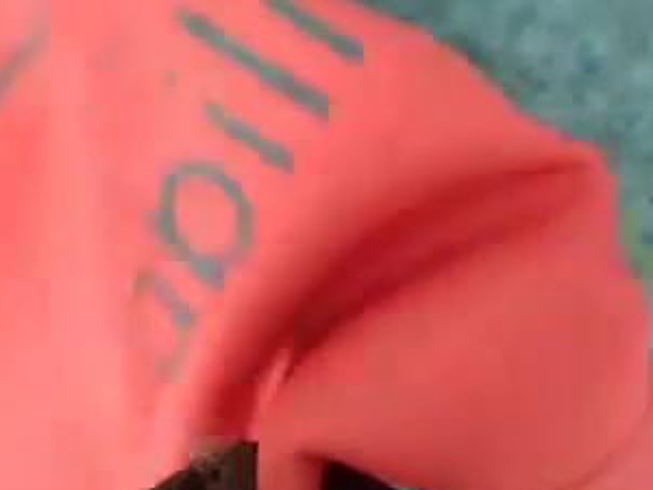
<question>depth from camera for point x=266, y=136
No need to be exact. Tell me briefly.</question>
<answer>Around 5 in.</answer>
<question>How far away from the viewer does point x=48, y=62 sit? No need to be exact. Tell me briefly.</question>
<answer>5 in.</answer>
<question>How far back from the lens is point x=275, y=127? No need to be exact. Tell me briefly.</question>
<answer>Looks like 5 in.</answer>
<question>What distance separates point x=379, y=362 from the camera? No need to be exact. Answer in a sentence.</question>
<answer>I'd say 5 in.</answer>
